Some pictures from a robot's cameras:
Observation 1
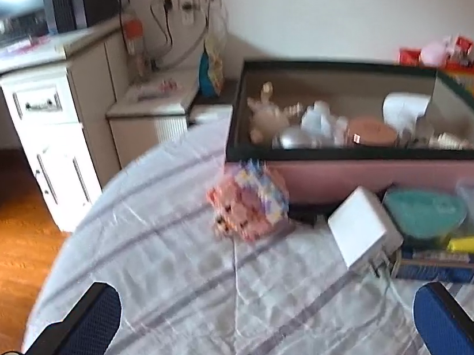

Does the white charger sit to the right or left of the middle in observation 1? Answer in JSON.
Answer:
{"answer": "right"}
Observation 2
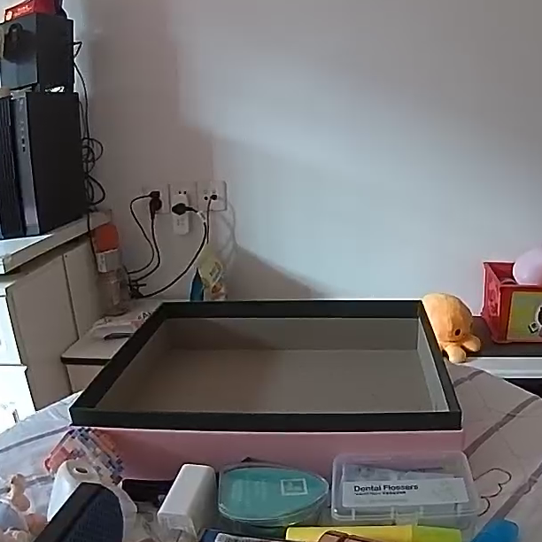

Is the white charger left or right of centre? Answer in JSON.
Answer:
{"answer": "left"}
